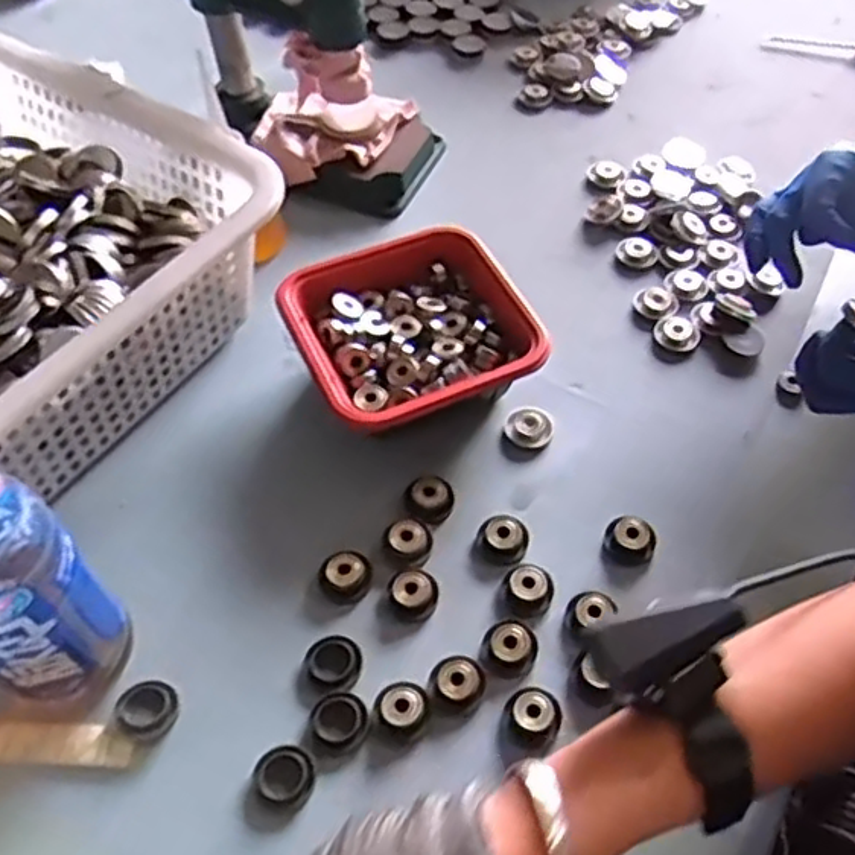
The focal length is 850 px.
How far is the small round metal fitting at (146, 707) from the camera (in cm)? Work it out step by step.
Edge pixels: (113, 711), (178, 711)
True size: about 3.6 cm
Size in the image = 178 - 113 = 65 px
Distance = focal length * true size / size in the image = 850 * 3.6 / 65 = 47.1 cm
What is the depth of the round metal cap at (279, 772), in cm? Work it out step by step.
Edge pixels: (283, 744), (283, 809)
True size: about 3.4 cm
Size in the image = 809 - 744 = 65 px
Distance = focal length * true size / size in the image = 850 * 3.4 / 65 = 44.5 cm
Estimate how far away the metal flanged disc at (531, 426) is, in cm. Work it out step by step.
Edge pixels: (501, 428), (554, 428)
True size: about 3.7 cm
Size in the image = 554 - 501 = 53 px
Distance = focal length * true size / size in the image = 850 * 3.7 / 53 = 59.3 cm
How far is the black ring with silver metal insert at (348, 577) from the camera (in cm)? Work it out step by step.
Edge pixels: (317, 576), (372, 576)
True size: about 3.3 cm
Size in the image = 372 - 317 = 55 px
Distance = focal length * true size / size in the image = 850 * 3.3 / 55 = 51.0 cm
